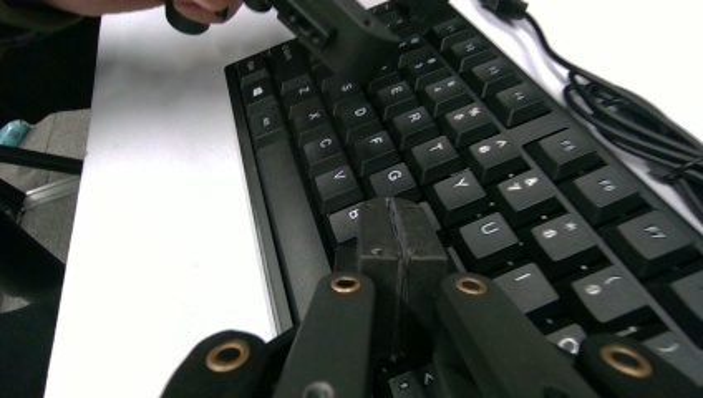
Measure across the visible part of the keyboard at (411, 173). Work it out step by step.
Physical size: about 15.8 cm
Opposite edges: (243, 151), (674, 209)
Size in the image = sqrt((674 - 243)^2 + (209 - 151)^2) = 435 px
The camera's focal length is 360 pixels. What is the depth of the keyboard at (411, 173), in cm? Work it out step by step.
Depth = focal length * physical size / size in the image = 360 * 15.8 / 435 = 13.1 cm
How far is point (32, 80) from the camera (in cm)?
97.1
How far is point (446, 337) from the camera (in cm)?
7.2
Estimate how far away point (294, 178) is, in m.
0.145
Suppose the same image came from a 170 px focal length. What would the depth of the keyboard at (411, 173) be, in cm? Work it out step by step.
Depth = focal length * physical size / size in the image = 170 * 15.8 / 435 = 6.2 cm
